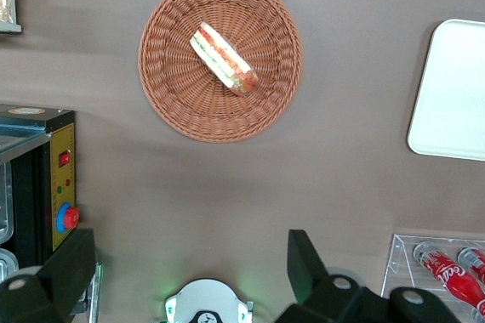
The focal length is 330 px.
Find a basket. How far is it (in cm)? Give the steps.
Pixel: (173, 82)
Opposite edges: (161, 118), (279, 0)
Size in the image = √((279 - 161)² + (118 - 0)²) = 167 px
Actual size ≈ 29.4 cm
Depth = focal length · actual size / size in the image = 330 · 29.4 / 167 = 58.1 cm
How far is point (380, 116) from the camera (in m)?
0.663
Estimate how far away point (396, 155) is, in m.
0.680
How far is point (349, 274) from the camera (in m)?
0.740
